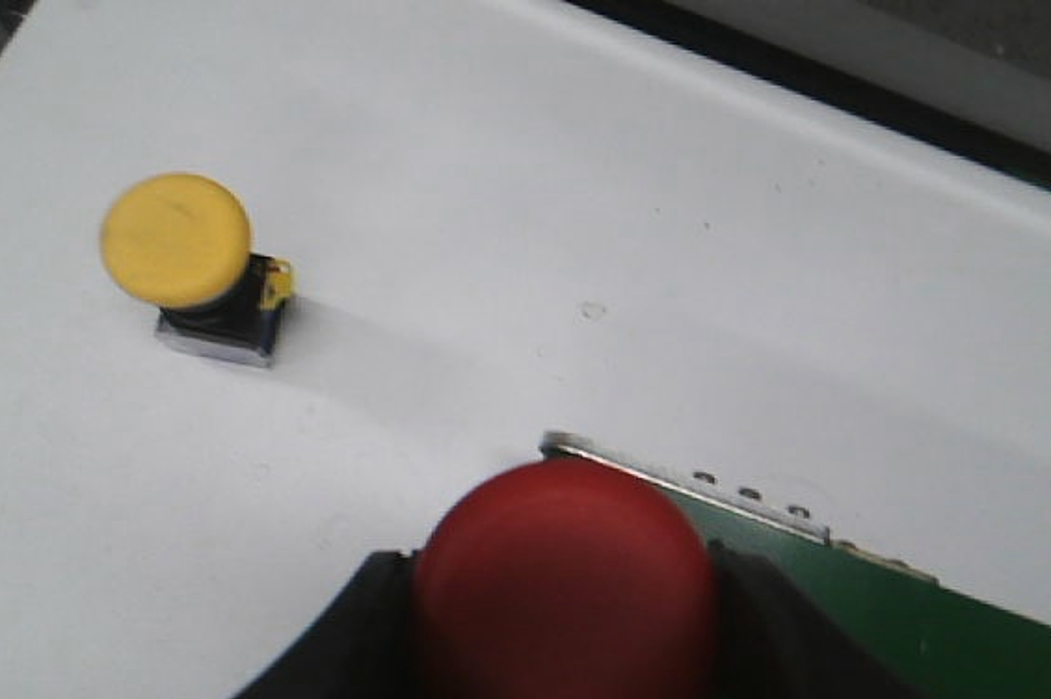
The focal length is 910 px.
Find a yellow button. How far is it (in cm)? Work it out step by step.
Location: (175, 240)
Endpoints: (127, 290), (227, 190)
Size in pixels = √((227 - 127)² + (290 - 190)²) = 141 px
Real size ≈ 3.7 cm
Distance from the camera = focal length · real size / size in pixels = 910 · 3.7 / 141 = 23.9 cm
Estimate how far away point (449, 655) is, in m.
0.109
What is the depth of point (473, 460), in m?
0.308
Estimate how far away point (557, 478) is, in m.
0.116
